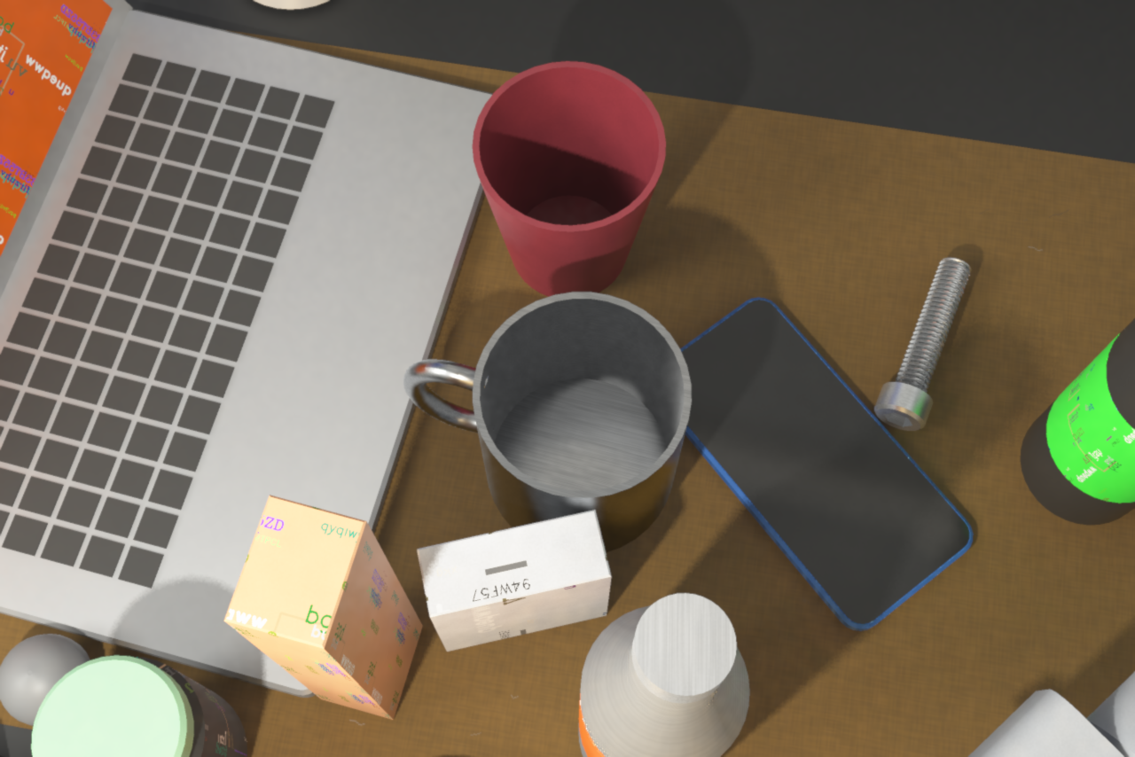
Is the ball at (x=36, y=672) less than 400 millimeters out from the lens? Write 1 for yes and 0 for no.
0
Which is nearer in depth, the spot at (x=1111, y=353) or the mug at (x=572, y=412)? Reply in plain English.
That's the spot at (x=1111, y=353).
How far off is the cup at (x=568, y=172) from whoever took this picture in millimetres? Reply in plain English.
It's roughly 701 millimeters from the lens.
Is the separation between the spot at (x=153, y=687) and the camera under 1000 millimeters? Write 1 for yes and 0 for no.
1
